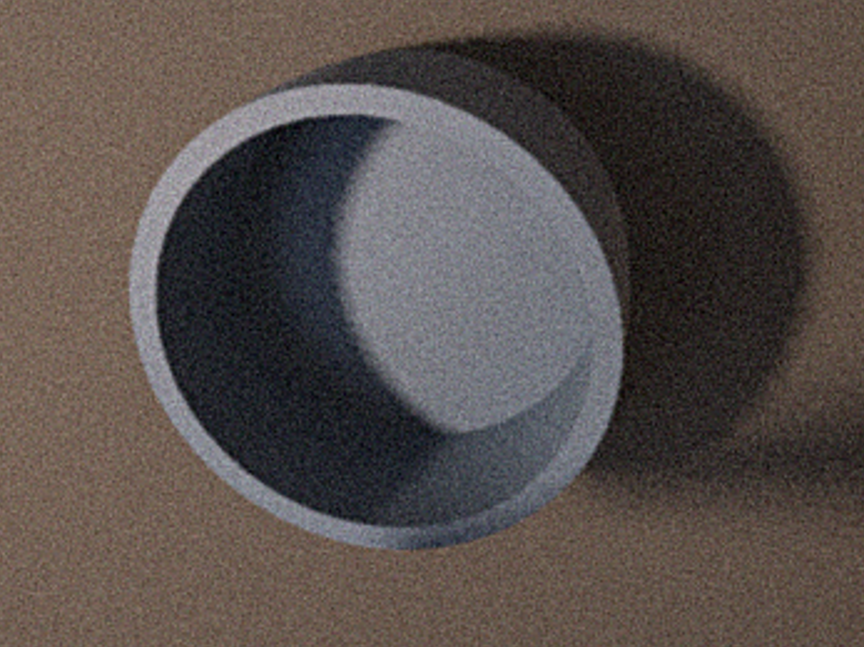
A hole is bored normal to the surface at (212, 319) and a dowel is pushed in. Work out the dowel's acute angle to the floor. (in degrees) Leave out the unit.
2
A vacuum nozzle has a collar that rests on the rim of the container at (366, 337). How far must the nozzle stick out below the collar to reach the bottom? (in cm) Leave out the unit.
2.6
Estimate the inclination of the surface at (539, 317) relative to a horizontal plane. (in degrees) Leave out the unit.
0
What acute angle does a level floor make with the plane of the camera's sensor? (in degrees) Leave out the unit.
28
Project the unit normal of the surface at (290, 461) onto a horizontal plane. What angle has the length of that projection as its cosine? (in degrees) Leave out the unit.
1
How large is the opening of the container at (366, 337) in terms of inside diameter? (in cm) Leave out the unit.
6.2
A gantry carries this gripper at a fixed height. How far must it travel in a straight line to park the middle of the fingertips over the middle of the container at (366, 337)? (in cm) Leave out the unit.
3.1
